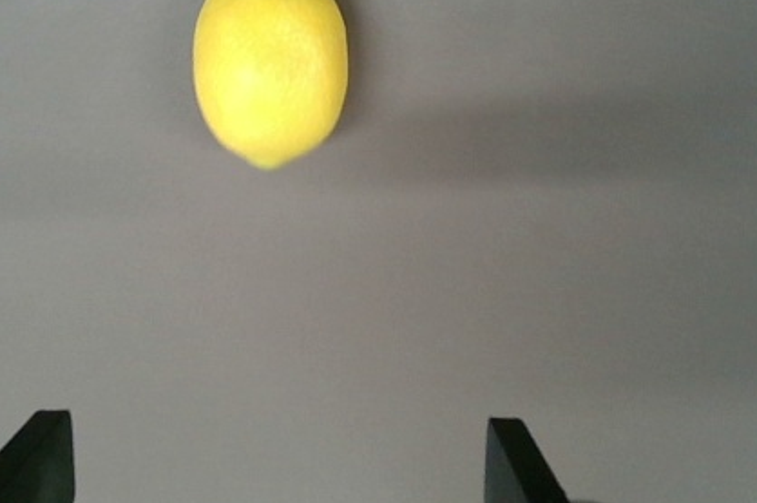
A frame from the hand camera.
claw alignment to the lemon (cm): 1.2 left / 11.3 up
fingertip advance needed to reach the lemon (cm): 12.8
